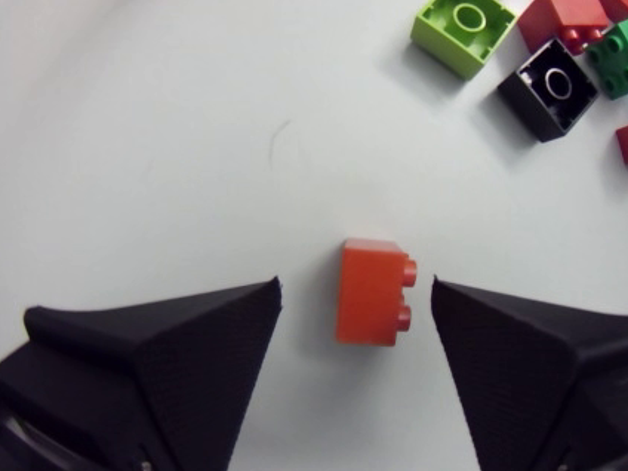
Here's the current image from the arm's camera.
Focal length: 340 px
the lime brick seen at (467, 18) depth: 10 centimetres
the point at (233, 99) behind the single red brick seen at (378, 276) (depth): 3 centimetres
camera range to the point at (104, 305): 15 centimetres
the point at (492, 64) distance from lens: 12 centimetres
